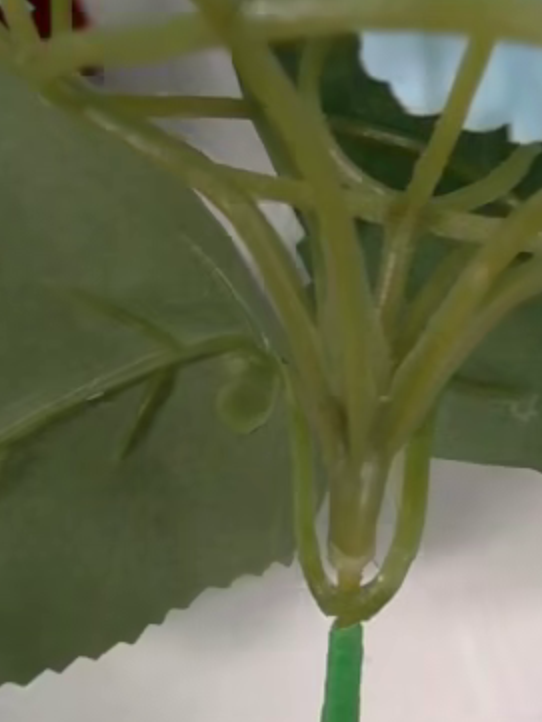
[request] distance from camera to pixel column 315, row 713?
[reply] 0.154 m.
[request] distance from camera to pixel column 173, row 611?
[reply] 0.157 m.
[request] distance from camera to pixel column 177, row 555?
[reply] 0.153 m.
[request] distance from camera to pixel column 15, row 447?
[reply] 0.159 m.
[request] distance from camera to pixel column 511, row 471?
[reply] 0.140 m.
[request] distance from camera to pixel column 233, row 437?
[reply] 0.148 m.
